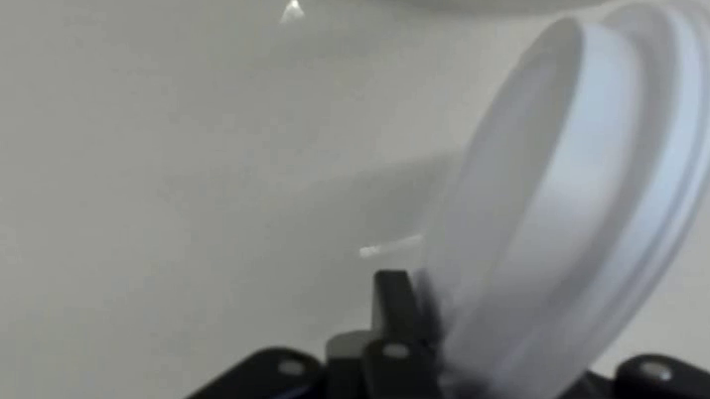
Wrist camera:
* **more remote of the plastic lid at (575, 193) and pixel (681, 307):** Pixel (681, 307)
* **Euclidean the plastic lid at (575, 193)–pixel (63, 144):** 15 centimeters
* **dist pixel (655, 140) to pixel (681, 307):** 14 centimeters
